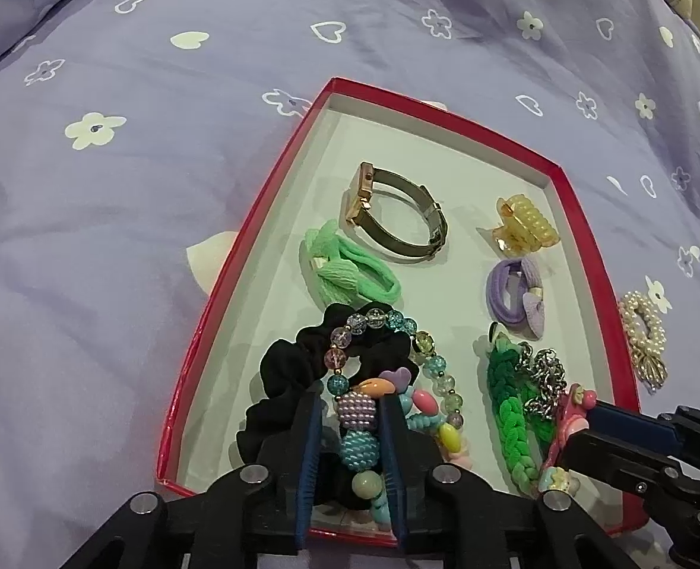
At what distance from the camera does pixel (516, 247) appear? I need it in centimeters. Depth: 22.2 cm.
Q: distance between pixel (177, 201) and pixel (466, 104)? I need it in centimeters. Estimated: 30.0 cm.
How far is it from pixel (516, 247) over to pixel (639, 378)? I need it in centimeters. approx 13.3 cm
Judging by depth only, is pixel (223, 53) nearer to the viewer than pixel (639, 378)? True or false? false
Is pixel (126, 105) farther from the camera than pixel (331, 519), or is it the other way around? Pixel (126, 105) is the more distant one.
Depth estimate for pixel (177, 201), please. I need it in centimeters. Somewhere near 17.4 cm.
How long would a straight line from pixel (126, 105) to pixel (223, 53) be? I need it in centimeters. Roughly 11.0 cm.
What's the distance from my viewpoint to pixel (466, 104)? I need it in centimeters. Roughly 33.4 cm from the viewpoint.
